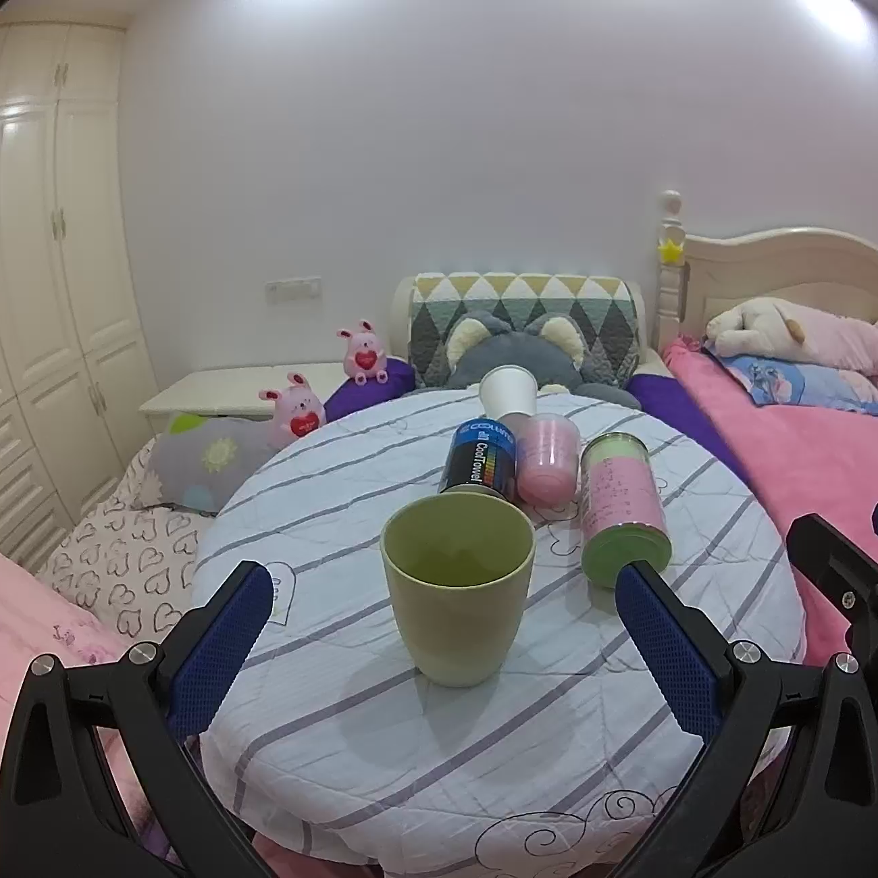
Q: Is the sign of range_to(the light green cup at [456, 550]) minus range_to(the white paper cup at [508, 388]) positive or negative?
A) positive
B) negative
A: B)
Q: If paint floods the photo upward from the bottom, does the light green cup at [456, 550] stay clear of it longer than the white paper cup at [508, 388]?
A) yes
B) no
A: B)
